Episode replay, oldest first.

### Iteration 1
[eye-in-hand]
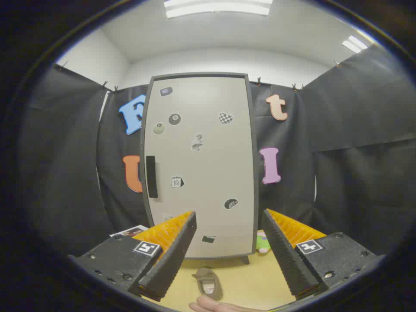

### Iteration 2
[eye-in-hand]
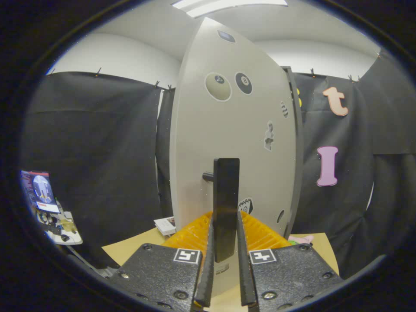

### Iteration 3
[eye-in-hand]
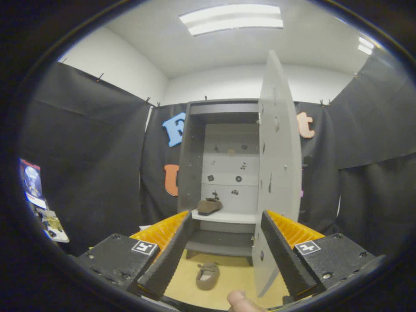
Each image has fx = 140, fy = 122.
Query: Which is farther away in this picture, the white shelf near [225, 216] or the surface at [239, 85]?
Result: I'd go with the surface at [239, 85].
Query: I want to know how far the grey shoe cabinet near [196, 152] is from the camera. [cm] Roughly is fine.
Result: The grey shoe cabinet near [196, 152] sits about 82 centimeters away.
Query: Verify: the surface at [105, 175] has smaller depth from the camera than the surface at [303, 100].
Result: yes
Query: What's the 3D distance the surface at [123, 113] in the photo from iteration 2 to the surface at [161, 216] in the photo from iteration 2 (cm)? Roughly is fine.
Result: That's roughly 111 centimeters.
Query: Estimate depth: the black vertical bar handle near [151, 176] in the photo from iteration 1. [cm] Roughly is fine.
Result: Roughly 41 centimeters from the viewpoint.
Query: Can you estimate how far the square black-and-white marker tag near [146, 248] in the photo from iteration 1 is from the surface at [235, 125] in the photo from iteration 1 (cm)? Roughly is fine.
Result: Straight line: 44 centimeters.
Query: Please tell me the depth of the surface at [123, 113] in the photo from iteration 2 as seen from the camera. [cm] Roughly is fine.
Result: About 101 centimeters from the camera.
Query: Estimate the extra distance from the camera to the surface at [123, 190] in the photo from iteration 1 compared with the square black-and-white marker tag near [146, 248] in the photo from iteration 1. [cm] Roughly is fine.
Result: That's about 90 centimeters.
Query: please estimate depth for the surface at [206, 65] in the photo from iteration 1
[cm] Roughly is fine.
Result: That's 137 centimeters.
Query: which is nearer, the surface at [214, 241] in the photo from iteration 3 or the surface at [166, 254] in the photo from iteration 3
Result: The surface at [166, 254] in the photo from iteration 3 is nearer the lens.
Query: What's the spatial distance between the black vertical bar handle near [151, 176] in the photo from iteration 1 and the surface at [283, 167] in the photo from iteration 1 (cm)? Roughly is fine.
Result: Somewhere around 107 centimeters.
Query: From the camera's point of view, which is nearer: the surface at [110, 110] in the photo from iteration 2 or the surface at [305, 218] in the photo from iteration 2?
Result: The nearer one is the surface at [305, 218] in the photo from iteration 2.
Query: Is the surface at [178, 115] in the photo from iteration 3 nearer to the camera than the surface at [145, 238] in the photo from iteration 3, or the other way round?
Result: That's the surface at [145, 238] in the photo from iteration 3.
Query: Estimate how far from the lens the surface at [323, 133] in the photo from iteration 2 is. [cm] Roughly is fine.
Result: That's 70 centimeters.
